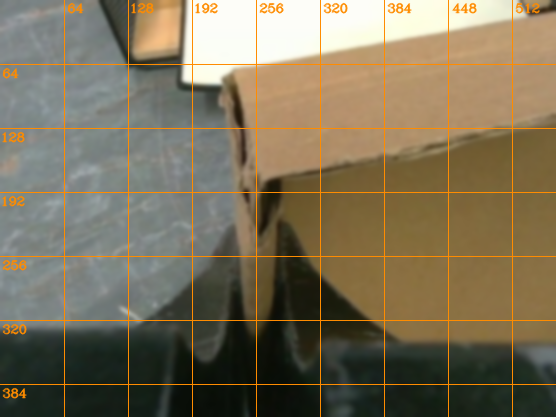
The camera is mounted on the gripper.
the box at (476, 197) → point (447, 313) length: 42 mm
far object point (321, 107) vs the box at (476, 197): The box at (476, 197)
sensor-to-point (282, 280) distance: 102 mm
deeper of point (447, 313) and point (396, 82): Point (447, 313)
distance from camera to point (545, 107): 94 mm
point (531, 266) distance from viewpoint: 178 mm
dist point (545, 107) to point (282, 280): 58 mm
